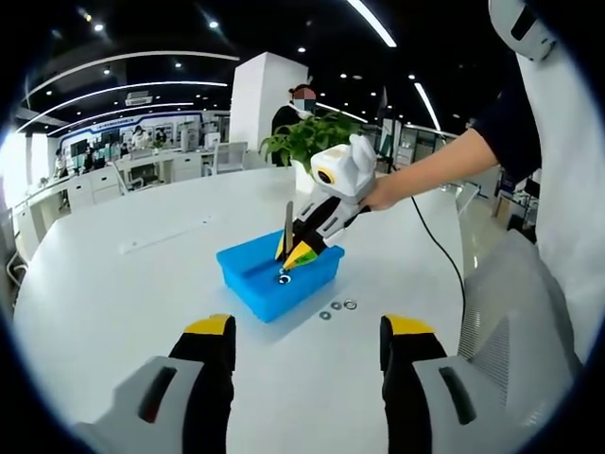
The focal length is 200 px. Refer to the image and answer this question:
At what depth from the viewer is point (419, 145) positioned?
4.719 meters

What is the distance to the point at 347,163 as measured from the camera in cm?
23.2

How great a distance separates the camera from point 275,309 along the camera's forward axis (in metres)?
0.233

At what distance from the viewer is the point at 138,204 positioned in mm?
551

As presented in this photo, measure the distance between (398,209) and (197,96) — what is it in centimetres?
619.5

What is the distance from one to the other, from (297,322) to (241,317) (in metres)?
0.074

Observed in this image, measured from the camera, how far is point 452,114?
3.555 meters

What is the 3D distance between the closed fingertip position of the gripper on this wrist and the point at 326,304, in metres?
0.170

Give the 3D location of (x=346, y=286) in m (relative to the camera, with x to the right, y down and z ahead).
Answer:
(0.066, 0.096, 0.315)

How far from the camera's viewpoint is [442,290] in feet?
0.990

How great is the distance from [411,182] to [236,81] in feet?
13.841

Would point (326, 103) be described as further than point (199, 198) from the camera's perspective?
Yes

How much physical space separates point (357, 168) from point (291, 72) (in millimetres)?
3898

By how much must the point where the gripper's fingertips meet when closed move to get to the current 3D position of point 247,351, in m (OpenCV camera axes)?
(-0.071, 0.083, 0.074)

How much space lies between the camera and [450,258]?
1.351 feet

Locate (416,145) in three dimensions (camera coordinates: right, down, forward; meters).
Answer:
(3.154, -2.367, 4.762)

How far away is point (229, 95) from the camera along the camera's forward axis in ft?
14.333

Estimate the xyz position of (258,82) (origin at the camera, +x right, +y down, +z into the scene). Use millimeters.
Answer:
(-812, -2455, 2667)

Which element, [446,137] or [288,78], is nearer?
[288,78]

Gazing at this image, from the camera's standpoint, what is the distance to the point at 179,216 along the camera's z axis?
494 mm

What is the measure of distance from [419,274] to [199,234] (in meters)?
0.487

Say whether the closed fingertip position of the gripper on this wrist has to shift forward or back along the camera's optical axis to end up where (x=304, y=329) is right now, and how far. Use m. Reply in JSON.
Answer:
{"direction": "forward", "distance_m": 0.115}

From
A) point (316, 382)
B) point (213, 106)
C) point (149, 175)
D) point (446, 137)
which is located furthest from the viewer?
point (213, 106)

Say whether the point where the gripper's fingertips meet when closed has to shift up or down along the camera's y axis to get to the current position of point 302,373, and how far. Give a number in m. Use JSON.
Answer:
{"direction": "down", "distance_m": 0.097}

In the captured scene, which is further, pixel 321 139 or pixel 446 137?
pixel 446 137

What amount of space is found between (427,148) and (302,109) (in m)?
4.834

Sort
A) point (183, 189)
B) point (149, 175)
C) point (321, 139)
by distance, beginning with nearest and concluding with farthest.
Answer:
1. point (321, 139)
2. point (183, 189)
3. point (149, 175)
